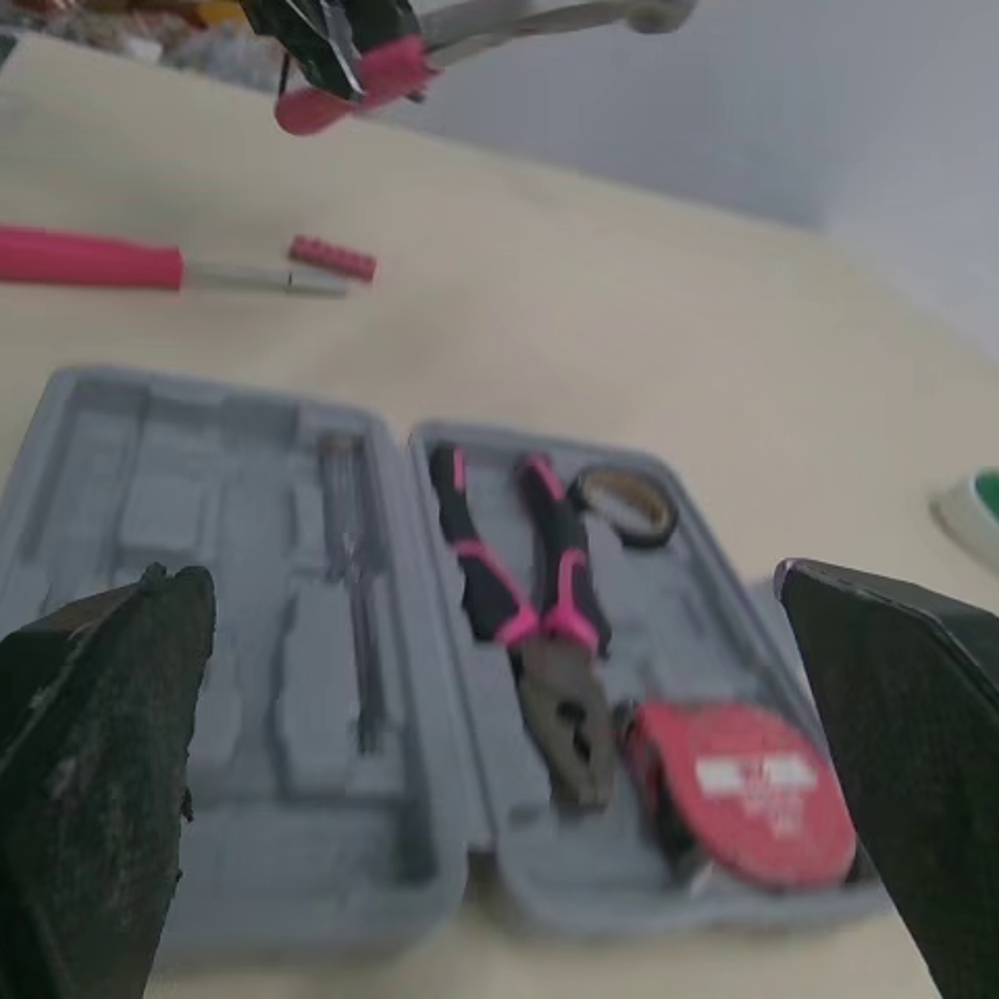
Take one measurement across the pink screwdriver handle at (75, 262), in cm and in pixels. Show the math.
Real size ~ 2.2 cm
Endpoints: (74, 283), (78, 234)
Size in pixels = sqrt((78 - 74)**2 + (283 - 234)**2) = 49 px
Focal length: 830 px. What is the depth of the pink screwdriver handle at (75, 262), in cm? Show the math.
Distance from the camera = focal length * real size / size in pixels = 830 * 2.2 / 49 = 37.3 cm
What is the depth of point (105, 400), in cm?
28.5
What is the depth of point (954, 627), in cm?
7.1
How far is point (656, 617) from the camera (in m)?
0.279
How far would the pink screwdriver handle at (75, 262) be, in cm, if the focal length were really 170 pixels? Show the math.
Distance from the camera = focal length * real size / size in pixels = 170 * 2.2 / 49 = 7.6 cm
